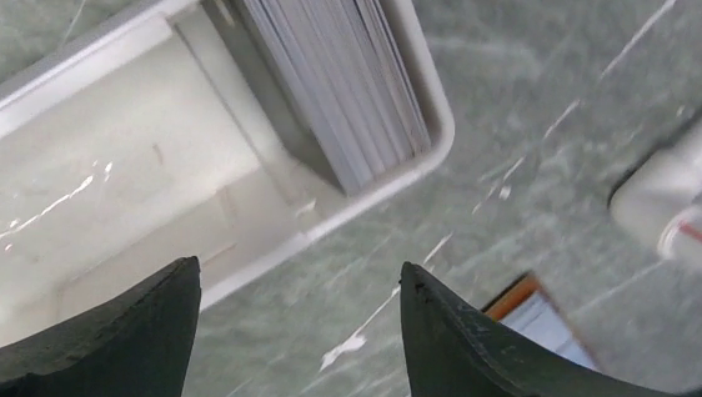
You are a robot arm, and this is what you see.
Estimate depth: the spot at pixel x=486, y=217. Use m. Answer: 0.318
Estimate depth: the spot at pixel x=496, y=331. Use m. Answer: 0.096
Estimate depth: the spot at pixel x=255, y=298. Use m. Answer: 0.284
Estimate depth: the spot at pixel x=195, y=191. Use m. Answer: 0.242
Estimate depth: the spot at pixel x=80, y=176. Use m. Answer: 0.219
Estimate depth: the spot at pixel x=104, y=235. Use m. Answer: 0.235
